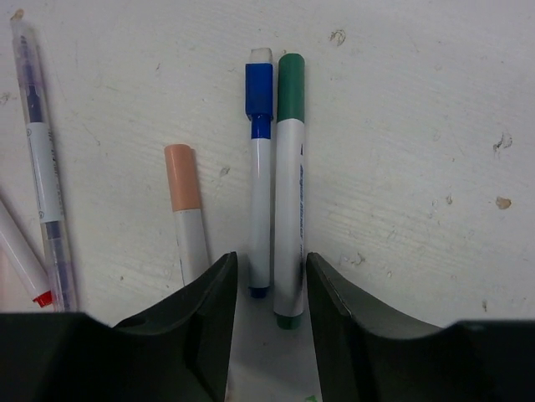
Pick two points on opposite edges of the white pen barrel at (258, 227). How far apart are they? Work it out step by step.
True size ~ 6.7 cm
Endpoints: (258, 287), (260, 138)
Size in the image = sqrt((260 - 258)**2 + (287 - 138)**2) = 149 px
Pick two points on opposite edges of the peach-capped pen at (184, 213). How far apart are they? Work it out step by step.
True size ~ 1.2 cm
Endpoints: (174, 215), (201, 211)
Size in the image = sqrt((201 - 174)**2 + (215 - 211)**2) = 27 px
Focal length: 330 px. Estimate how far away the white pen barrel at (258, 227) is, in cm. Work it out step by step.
Depth = focal length * true size / size in the image = 330 * 6.7 / 149 = 14.8 cm
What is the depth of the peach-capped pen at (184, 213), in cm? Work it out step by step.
Depth = focal length * true size / size in the image = 330 * 1.2 / 27 = 14.7 cm
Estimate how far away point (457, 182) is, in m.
0.150
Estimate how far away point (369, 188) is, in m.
0.152
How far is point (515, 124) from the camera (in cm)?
14.9
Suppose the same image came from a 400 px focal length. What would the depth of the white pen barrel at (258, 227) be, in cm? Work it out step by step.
Depth = focal length * true size / size in the image = 400 * 6.7 / 149 = 18.0 cm
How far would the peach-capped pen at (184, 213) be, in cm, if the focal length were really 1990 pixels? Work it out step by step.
Depth = focal length * true size / size in the image = 1990 * 1.2 / 27 = 88.4 cm
